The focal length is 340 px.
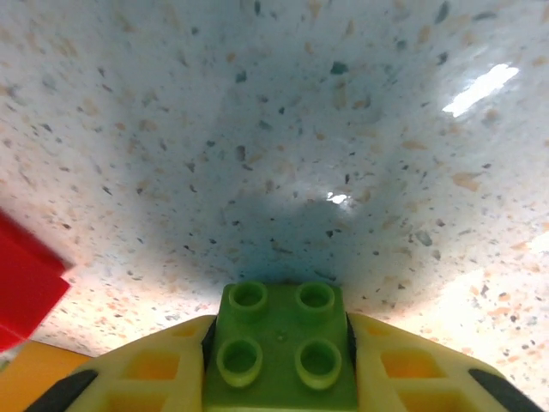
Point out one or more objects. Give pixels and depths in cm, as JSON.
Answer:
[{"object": "red brick", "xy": [23, 281], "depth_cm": 9.2}, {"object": "green brick", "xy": [280, 348], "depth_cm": 7.9}]

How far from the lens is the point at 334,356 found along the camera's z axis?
7.3cm

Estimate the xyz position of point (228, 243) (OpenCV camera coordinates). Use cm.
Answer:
(-1.2, 0.9, 8.8)

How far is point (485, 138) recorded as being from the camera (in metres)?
0.06

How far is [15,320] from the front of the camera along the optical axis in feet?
0.28

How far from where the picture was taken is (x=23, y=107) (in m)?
0.07

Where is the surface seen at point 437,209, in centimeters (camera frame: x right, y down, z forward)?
(3.5, 0.0, 7.2)

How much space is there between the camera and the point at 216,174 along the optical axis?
7.6 centimetres

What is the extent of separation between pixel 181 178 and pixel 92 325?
8.3 cm

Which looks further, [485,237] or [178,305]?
[178,305]

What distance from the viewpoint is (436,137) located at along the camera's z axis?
0.06 meters

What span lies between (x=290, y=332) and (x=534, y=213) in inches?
2.35

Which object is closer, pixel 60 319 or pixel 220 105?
pixel 220 105

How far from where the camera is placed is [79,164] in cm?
8.1

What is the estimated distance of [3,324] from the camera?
0.277ft

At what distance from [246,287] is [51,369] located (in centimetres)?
10.3

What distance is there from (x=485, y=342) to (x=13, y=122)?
0.14m

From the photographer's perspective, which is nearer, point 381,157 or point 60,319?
point 381,157
